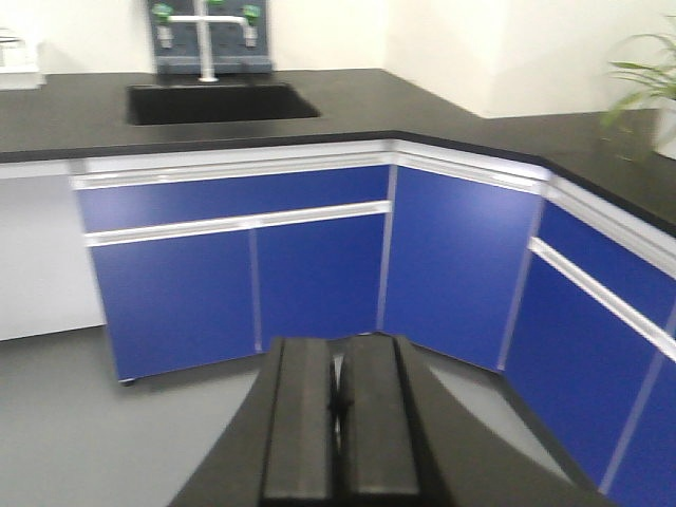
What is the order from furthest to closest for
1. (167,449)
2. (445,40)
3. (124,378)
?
(445,40), (124,378), (167,449)

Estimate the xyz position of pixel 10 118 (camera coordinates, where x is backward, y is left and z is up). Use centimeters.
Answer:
(-123.8, 77.6, 27.9)

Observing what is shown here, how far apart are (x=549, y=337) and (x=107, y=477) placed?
3.592ft

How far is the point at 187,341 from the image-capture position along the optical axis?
4.637ft

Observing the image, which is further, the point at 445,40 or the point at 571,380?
the point at 445,40

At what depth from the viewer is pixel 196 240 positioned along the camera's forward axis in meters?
1.292

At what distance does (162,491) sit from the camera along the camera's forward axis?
118.7 cm

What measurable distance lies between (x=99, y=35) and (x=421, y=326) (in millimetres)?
1349

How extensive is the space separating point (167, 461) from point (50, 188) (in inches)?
31.16

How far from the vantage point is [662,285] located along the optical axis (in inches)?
37.57

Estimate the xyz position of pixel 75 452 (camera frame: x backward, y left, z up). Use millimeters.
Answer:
(-1270, 637, -524)

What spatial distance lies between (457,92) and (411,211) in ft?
1.330

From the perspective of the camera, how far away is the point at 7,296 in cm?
153.7

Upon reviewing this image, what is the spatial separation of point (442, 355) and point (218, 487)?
1.667 meters

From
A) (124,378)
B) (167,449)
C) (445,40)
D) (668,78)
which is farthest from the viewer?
(445,40)

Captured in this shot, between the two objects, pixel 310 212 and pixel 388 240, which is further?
pixel 388 240

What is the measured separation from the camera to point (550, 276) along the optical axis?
1236mm

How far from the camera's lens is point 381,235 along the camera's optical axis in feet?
4.815

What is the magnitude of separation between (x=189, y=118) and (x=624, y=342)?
132.3cm

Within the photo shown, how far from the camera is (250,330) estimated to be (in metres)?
1.464

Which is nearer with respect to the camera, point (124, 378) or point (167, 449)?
point (167, 449)

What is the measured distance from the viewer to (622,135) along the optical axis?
1.330 meters

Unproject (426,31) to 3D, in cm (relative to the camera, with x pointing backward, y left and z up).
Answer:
(-165.1, -27.7, 65.0)
